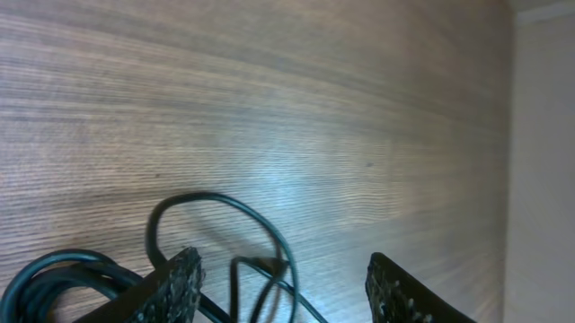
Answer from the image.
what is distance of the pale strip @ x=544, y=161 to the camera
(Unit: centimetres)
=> Estimated at 60.0 cm.
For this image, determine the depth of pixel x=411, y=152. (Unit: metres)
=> Looks like 0.383 m.
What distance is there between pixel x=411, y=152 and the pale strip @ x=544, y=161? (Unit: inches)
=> That's roughly 16.9 in.
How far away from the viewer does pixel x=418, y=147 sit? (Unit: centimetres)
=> Roughly 39.4 cm from the viewpoint.
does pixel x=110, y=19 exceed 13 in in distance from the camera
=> no
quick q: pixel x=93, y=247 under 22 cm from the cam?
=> yes
